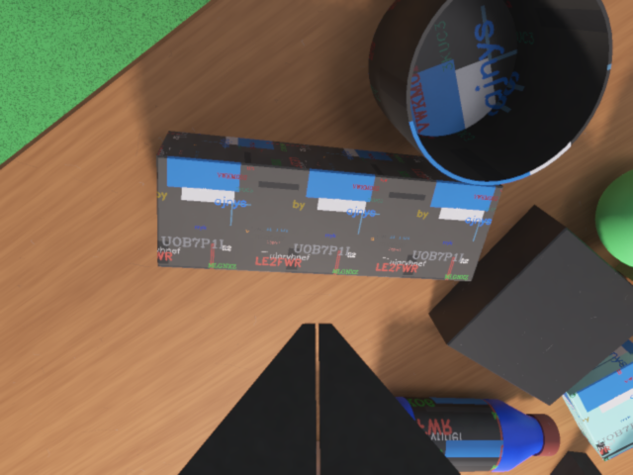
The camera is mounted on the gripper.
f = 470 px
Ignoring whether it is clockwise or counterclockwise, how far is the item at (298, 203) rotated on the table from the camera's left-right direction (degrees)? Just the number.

8

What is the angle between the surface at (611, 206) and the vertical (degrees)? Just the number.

6

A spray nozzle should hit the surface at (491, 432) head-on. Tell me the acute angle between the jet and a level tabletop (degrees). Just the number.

39

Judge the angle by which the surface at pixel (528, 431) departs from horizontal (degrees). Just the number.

58

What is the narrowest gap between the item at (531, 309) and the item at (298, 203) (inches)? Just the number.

1.1

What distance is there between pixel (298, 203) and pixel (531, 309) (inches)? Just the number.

6.5

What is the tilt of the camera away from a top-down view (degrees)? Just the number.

29

